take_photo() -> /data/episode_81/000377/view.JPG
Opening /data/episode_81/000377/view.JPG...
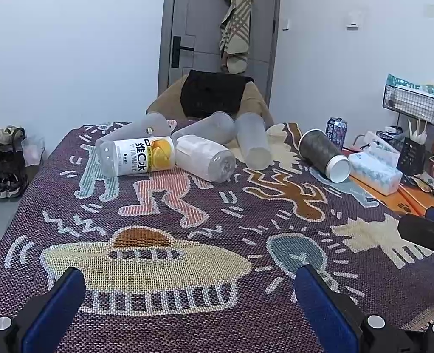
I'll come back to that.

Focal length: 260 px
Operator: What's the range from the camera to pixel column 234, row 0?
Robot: It's about 59.8 inches away.
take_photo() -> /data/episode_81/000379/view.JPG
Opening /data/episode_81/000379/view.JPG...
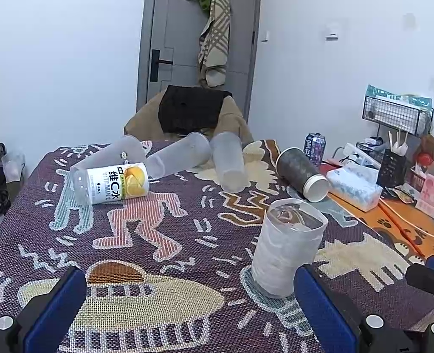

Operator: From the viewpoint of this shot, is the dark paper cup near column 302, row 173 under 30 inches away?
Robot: yes
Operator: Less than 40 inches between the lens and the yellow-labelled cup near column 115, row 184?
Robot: yes
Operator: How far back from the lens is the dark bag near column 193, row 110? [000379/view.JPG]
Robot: I'd say 45.2 inches.
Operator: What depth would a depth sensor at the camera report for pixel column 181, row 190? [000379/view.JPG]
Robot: Depth: 20.5 inches.
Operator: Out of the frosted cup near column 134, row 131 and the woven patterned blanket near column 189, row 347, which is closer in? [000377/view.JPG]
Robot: The woven patterned blanket is closer to the camera.
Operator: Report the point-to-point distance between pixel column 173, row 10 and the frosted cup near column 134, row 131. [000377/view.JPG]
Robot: Somewhere around 59.0 inches.
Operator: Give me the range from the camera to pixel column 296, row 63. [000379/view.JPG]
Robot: That's 58.5 inches.
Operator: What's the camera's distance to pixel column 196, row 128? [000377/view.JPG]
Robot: The camera is 22.9 inches from pixel column 196, row 128.
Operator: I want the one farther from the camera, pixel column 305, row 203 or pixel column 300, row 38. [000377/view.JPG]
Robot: Pixel column 300, row 38 lies farther out.
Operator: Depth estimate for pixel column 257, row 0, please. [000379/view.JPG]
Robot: 68.3 inches.
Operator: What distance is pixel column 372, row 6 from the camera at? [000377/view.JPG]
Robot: Roughly 36.4 inches.
